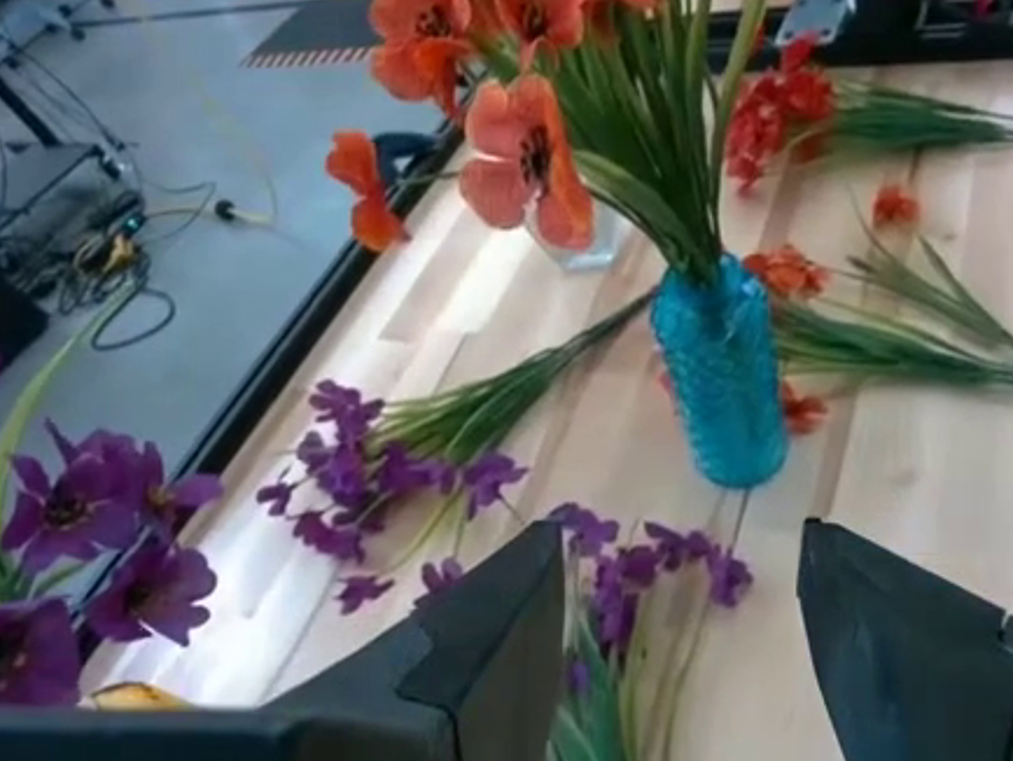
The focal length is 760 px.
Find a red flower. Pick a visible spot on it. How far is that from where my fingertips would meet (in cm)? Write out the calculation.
Where the fingertips would meet: at (686, 552), depth ~ 11.0 cm
Red flower: at (353, 166), depth ~ 23.3 cm
Forward = object depth - fingertip depth = 23.3 - 11.0 = 12.3 cm
Right of the fingertips ~ -9.1 cm
Down from the fingertips ~ -9.7 cm
Distance = sqrt(forward**2 + right**2 + down**2) = sqrt(12.3**2 + (-9.1)**2 + (-9.7)**2) = 18.1 cm
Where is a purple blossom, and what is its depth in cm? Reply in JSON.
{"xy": [5, 657], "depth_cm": 15.9}
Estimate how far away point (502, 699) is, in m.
0.070
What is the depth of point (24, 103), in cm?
291.9
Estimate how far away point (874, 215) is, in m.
0.509
